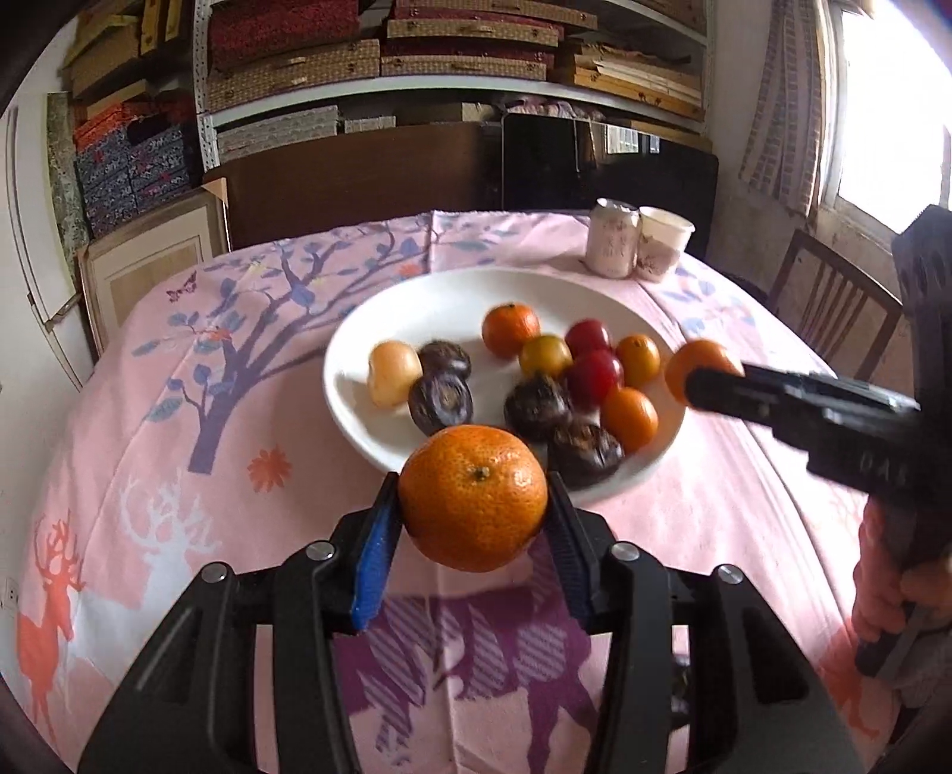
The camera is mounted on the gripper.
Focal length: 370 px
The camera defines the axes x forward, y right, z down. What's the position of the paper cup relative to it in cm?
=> 36.3, 23.3, -19.1
